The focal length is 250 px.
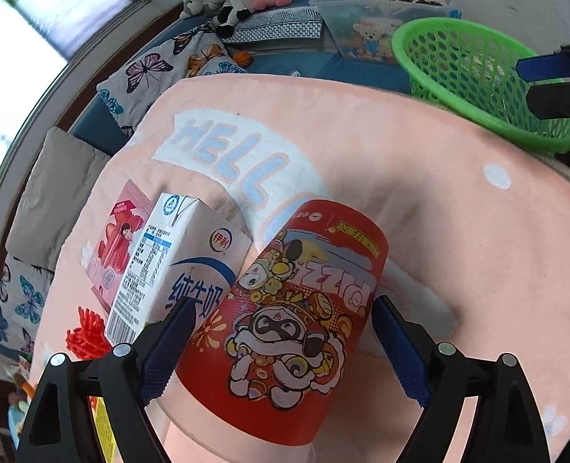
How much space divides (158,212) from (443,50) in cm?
44.0

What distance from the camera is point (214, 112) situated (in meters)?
0.289

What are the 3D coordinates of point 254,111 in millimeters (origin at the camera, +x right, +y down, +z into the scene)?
(-33, -134, 254)

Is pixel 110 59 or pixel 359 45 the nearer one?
pixel 359 45

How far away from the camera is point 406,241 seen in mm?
144

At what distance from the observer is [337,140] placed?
0.633ft

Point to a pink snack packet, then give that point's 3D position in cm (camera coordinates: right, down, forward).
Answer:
(120, 248), at (-14.7, 1.5, 18.9)

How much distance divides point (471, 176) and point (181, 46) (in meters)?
1.164

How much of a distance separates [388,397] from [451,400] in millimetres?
83

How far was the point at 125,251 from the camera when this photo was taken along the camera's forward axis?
0.187 m

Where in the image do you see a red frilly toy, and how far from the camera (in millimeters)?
(87, 334), 158 millimeters

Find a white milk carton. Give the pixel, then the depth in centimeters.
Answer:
(177, 272), 12.7 centimeters

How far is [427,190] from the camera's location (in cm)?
14.9

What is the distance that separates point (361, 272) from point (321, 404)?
0.187ft

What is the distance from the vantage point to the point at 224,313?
95 mm

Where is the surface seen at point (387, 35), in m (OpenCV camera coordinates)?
(0.299, -0.567, 0.514)

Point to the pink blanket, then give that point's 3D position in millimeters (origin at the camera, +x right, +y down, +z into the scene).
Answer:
(466,248), at (112, 10, 126)

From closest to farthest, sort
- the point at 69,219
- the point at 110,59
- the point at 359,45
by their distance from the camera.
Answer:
the point at 359,45
the point at 69,219
the point at 110,59

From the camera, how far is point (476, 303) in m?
0.111

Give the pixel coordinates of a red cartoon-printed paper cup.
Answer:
[295,317]

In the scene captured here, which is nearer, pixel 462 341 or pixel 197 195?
pixel 462 341

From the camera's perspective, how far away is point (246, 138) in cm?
24.0
